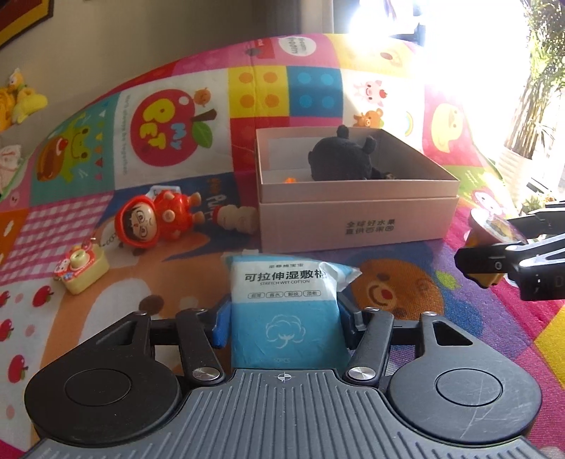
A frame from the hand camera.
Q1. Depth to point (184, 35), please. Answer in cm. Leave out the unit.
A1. 87.6

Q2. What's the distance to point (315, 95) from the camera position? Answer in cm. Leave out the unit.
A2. 40.8

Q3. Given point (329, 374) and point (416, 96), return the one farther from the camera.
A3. point (416, 96)

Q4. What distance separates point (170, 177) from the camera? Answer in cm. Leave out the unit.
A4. 38.3

